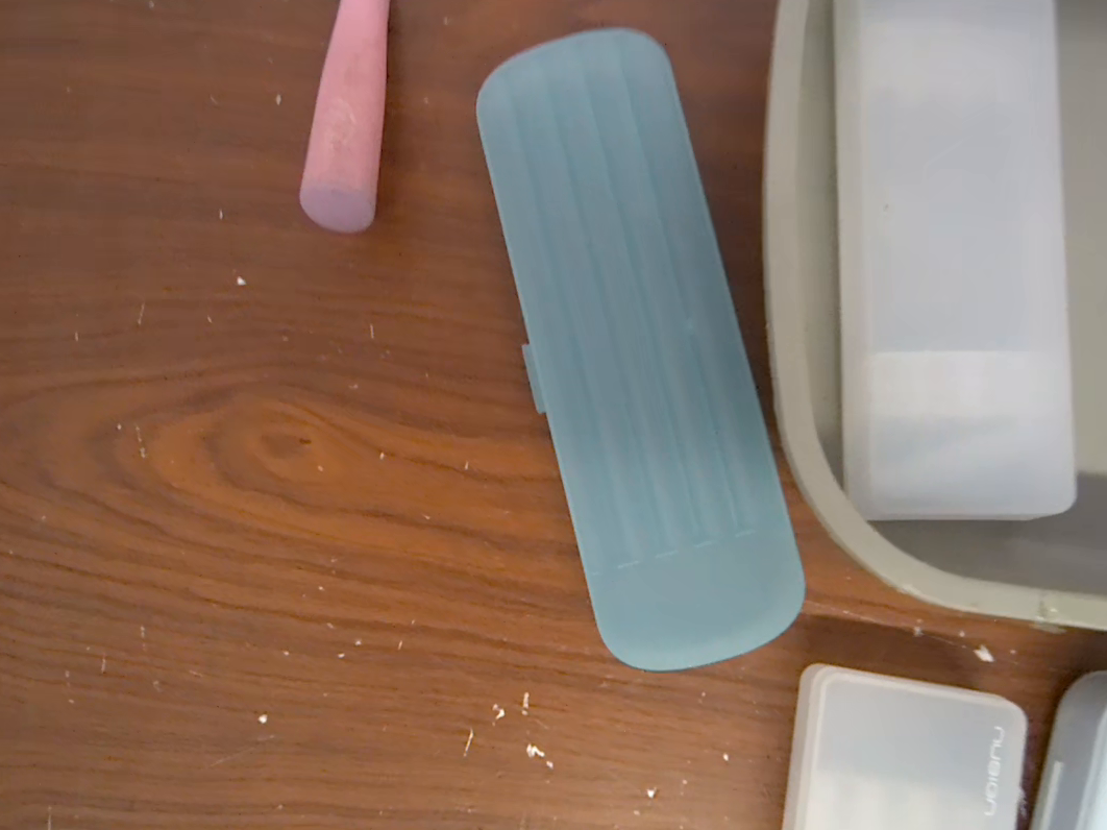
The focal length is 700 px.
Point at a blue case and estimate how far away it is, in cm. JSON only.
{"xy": [641, 382], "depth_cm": 25.7}
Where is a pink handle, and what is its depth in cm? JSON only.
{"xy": [343, 155], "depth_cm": 25.0}
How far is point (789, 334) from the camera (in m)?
0.209
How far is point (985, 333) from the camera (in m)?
0.240
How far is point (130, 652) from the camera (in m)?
0.273
